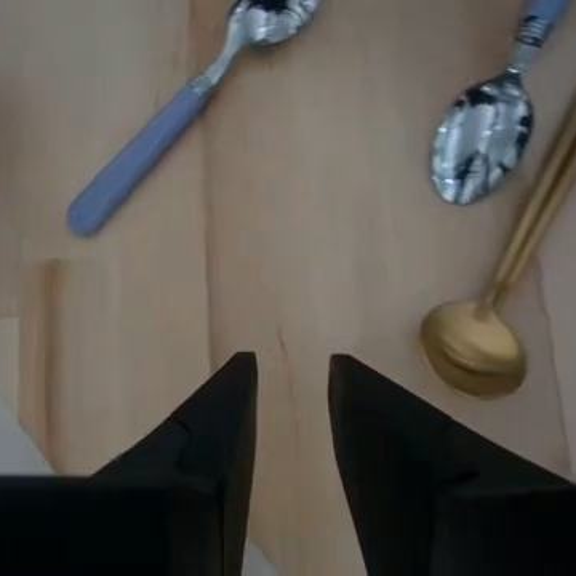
If the image is read out row by row starting from the top, is the lavender handle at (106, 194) reached after the gold spoon at (476, 352)?
no

After rotating this photo by 180 degrees, is the gold spoon at (476, 352) to the left or right of the lavender handle?
left

Tap the silver spoon at (482, 136) on its right side, camera view. Does the silver spoon at (482, 136) end up closer or farther, relative to the lavender handle?
closer

With the camera held level facing north, which way from centre lies the gold spoon at (476, 352), west or east?
east

Hooking the silver spoon at (482, 136) and towing it rightward across the picture would take it which way, away from the centre or toward the centre?
away from the centre

